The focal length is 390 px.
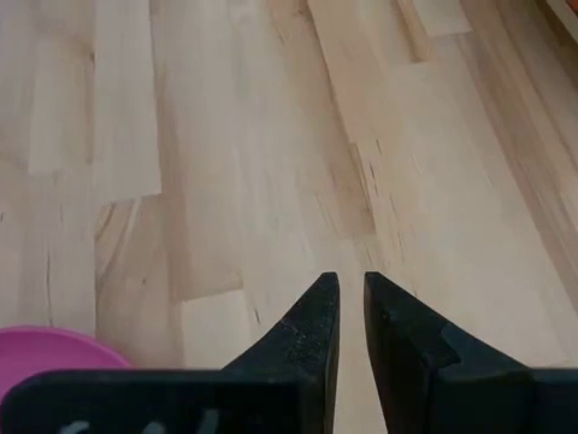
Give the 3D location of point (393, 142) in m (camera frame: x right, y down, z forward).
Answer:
(0.080, -0.056, 0.292)

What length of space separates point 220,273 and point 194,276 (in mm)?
17

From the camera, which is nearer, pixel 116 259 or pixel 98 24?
pixel 116 259

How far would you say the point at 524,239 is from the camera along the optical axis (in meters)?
0.258

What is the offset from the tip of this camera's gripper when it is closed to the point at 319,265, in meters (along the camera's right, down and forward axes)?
(0.001, 0.013, 0.150)

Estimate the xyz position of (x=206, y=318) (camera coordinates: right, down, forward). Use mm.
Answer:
(-51, 64, 248)

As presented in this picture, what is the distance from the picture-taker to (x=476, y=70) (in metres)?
0.315

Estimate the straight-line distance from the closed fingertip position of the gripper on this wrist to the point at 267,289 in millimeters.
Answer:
151

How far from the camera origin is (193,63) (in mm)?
328

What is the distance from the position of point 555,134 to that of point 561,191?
0.050 metres

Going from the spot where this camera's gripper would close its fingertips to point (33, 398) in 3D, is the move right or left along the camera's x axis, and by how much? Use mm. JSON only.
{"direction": "left", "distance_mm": 42}

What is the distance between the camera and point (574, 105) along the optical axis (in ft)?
0.978

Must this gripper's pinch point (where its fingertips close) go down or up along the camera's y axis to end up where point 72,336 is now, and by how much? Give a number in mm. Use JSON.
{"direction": "down", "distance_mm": 48}

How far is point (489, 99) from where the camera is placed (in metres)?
0.304

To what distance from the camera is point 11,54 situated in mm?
338

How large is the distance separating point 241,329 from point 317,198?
0.102m

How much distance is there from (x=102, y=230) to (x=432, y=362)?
26.0 cm

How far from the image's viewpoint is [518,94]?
305 mm

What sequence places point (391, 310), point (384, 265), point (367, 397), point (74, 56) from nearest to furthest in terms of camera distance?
point (391, 310), point (367, 397), point (384, 265), point (74, 56)

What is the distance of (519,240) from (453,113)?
0.363 ft

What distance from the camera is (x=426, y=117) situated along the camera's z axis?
0.982 feet

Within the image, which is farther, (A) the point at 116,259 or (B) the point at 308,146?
(B) the point at 308,146

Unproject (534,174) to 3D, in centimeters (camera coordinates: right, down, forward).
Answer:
(18.4, -3.2, 27.7)

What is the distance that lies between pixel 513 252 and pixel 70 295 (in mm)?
293

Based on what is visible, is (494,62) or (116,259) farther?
(494,62)

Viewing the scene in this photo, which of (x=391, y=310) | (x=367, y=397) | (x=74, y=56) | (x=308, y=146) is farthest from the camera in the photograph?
(x=74, y=56)

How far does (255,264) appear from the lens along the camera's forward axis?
26.0 cm
